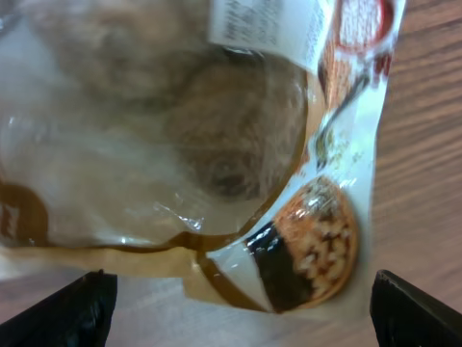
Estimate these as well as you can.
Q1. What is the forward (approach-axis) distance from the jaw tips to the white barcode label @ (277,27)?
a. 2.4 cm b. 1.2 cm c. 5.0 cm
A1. c. 5.0 cm

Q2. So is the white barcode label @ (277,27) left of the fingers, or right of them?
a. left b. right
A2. b. right

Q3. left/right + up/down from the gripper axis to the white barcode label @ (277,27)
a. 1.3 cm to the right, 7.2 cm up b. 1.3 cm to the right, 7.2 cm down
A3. a. 1.3 cm to the right, 7.2 cm up

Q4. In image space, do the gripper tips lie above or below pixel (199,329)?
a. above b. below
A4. a. above

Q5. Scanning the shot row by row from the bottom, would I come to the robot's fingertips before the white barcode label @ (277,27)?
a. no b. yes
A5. b. yes

